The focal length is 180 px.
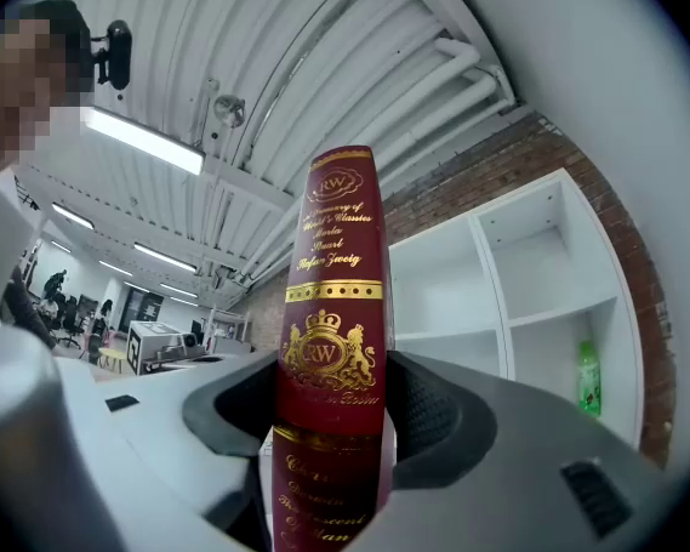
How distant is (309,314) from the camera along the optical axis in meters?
0.076

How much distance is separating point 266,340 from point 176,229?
2.328m

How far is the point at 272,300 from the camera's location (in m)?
2.438

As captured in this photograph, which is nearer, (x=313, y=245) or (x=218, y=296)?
(x=313, y=245)

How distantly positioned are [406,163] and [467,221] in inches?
26.95

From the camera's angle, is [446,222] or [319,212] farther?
[446,222]

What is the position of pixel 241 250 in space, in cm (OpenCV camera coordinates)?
(-174.8, -42.1, 281.8)

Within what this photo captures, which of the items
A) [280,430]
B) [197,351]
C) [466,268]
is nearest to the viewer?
[280,430]

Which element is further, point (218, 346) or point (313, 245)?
point (218, 346)

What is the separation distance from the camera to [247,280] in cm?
290.8

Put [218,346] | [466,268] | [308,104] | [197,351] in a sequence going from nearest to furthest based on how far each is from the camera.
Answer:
1. [197,351]
2. [466,268]
3. [308,104]
4. [218,346]

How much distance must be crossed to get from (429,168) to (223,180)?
161.2 cm

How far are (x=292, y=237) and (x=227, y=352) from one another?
1837mm

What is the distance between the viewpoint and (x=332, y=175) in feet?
0.316

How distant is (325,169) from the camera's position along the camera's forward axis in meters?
0.100

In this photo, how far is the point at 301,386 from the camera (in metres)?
0.070

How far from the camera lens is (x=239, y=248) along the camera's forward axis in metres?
2.738

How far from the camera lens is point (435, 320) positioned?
685 millimetres

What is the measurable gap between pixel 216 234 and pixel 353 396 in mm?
3117

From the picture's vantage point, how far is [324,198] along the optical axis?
0.093 meters

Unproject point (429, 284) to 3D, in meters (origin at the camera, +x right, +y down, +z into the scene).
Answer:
(0.365, 0.039, 0.749)

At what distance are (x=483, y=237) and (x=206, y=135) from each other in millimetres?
1907

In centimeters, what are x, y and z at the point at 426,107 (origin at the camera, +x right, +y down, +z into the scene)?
(53.0, -106.4, 84.4)
